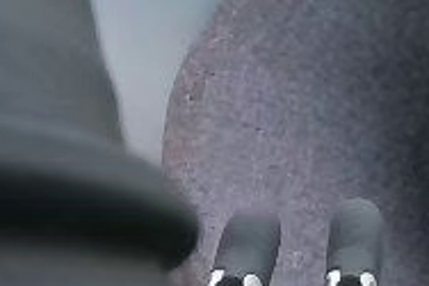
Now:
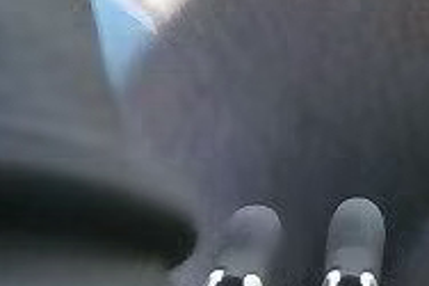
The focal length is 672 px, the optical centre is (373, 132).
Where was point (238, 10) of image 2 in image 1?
out of view
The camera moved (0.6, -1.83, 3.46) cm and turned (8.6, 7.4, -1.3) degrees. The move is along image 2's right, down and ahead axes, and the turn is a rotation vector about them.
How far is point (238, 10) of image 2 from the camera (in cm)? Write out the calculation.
Same point in image 1: out of view, so can't triangulate
Depth ≈ 75.6 cm
